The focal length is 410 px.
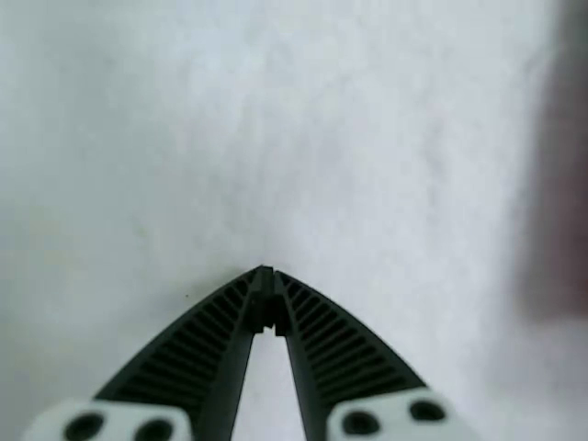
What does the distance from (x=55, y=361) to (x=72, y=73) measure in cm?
9.5

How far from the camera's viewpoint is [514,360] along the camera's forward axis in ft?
0.439

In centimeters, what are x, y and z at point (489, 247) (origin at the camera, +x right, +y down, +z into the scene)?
(6.2, 0.8, 13.1)

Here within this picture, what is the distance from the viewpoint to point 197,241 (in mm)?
135

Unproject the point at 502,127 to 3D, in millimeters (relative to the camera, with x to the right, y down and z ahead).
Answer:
(64, -29, 128)

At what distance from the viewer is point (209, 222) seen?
13.5 cm

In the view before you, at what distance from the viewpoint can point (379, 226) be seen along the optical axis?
132mm

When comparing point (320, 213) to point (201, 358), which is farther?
point (320, 213)

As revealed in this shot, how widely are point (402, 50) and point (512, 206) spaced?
59 mm

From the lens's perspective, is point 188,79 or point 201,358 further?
point 188,79

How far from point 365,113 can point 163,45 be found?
67 millimetres

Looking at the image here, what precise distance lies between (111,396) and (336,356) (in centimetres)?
4.6

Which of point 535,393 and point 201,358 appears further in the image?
point 535,393

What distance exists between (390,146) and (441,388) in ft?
0.262

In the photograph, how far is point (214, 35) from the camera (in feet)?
0.426

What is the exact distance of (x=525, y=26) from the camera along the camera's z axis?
12.5cm

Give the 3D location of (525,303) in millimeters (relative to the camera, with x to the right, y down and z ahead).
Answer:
(73, 26, 132)

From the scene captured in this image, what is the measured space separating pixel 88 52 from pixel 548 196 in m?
0.151

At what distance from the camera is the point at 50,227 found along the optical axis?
137mm

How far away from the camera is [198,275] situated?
0.447ft

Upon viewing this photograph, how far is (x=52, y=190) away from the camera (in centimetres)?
13.6
